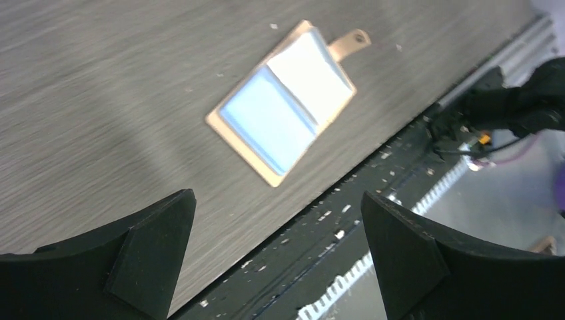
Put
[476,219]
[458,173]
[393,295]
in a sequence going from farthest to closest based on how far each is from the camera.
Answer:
1. [476,219]
2. [458,173]
3. [393,295]

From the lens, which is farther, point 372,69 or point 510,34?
point 510,34

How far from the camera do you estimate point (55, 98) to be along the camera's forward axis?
0.740 feet

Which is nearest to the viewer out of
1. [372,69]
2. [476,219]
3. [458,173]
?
[372,69]

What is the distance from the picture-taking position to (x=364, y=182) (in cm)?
37.8

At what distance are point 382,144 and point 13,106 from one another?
0.387 metres

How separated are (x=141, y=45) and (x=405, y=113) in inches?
13.23

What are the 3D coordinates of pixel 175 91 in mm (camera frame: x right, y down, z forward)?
(-99, -64, 265)

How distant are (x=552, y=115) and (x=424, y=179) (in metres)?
0.162

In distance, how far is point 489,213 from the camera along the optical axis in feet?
1.698

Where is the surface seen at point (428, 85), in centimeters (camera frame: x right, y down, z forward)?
(21.6, -11.1, 42.1)

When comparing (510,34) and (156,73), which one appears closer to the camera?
(156,73)

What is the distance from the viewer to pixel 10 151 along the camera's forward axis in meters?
0.215

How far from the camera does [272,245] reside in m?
0.322

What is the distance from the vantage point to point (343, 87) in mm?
329

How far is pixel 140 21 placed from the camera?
24.8 centimetres

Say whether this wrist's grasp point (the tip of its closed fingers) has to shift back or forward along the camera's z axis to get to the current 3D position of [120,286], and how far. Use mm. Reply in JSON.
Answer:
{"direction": "back", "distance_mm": 68}

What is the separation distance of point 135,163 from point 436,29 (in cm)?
43.9

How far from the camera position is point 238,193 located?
301 mm

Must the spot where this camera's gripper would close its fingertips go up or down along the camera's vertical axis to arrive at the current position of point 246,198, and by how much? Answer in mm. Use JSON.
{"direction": "down", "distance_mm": 21}

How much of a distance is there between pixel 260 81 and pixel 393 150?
0.708ft

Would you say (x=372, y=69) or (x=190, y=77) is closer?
(x=190, y=77)

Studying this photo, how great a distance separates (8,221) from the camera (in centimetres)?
21.8

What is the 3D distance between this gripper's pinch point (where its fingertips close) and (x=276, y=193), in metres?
0.173

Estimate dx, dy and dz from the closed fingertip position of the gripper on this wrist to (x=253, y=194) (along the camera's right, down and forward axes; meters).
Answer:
(-0.028, 0.018, 0.159)

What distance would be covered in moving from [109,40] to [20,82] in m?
0.071

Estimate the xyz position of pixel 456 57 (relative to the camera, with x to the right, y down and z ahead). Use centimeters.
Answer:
(27.2, -16.1, 44.6)
